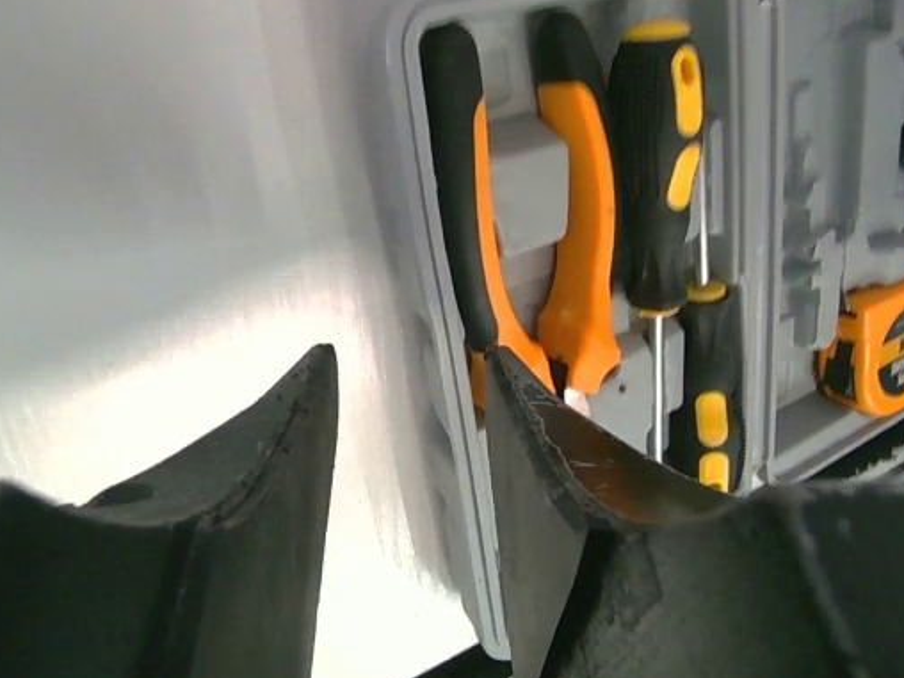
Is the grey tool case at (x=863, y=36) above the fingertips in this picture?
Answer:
Yes
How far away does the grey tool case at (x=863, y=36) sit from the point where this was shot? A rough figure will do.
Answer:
Approximately 23 centimeters
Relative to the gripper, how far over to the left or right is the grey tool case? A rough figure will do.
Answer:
16 centimeters to the right
